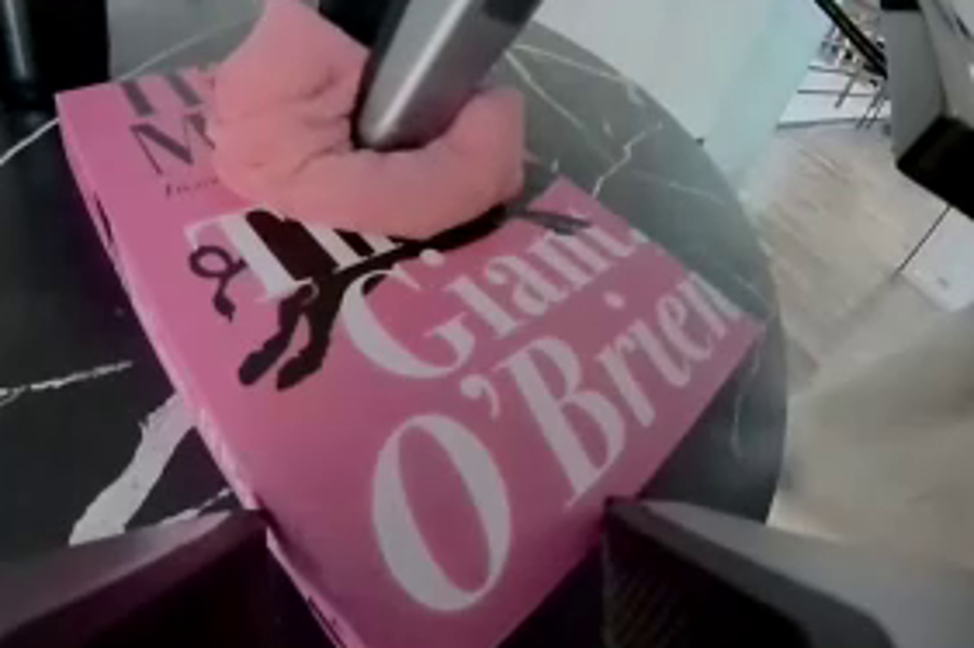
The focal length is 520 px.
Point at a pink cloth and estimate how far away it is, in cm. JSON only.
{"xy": [282, 98], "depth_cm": 14.3}
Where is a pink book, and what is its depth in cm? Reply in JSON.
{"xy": [438, 414], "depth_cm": 11.6}
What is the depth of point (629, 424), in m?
0.12
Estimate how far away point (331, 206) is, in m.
0.15
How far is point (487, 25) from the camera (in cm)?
13.9
